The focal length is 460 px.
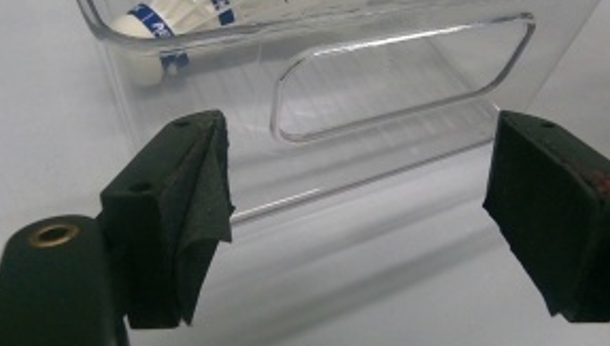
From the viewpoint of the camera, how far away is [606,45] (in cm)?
25.5

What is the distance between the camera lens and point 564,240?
0.257 feet

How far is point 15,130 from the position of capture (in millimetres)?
165

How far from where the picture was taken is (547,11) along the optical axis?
13.4cm

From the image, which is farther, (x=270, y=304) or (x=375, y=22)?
(x=270, y=304)

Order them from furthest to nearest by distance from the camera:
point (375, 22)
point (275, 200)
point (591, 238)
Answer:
point (275, 200), point (375, 22), point (591, 238)

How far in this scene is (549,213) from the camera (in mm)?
82

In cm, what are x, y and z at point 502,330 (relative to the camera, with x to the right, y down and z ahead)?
(6.3, 5.0, 14.2)

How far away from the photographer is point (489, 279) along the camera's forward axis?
5.98 inches

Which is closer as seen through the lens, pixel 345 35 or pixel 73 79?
pixel 345 35

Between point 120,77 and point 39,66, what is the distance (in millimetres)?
113

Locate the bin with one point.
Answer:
[483,56]

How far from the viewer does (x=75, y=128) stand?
6.67 inches

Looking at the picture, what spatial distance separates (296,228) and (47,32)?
0.137m

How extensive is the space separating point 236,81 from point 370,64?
12.0 centimetres

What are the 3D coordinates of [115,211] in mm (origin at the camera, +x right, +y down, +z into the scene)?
(-29, 6, 72)

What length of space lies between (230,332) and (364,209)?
62mm

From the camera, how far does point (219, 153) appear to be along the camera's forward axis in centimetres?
9.9
